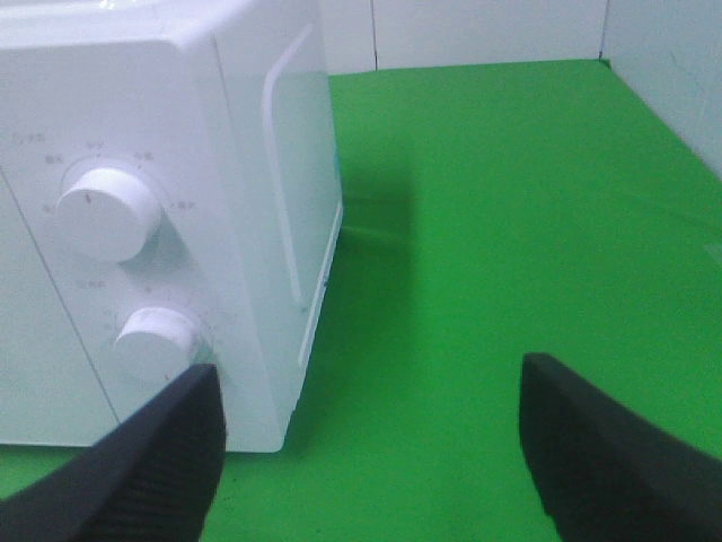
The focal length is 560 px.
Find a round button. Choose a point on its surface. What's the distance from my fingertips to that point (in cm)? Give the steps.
Where the fingertips would meet: pixel (362, 396), depth ≈ 12.0 cm
Round button: pixel (108, 215), depth ≈ 23.0 cm
Ahead = object depth - fingertip depth = 23.0 - 12.0 = 11.0 cm
Right of the fingertips ≈ -10.2 cm
Down from the fingertips ≈ -4.5 cm
Total distance = sqrt(ahead^2 + right^2 + down^2) = sqrt(11.0^2 + (-10.2)^2 + (-4.5)^2) = 15.7 cm
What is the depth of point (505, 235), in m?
0.55
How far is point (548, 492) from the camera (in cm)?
10.3
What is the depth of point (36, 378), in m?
0.31
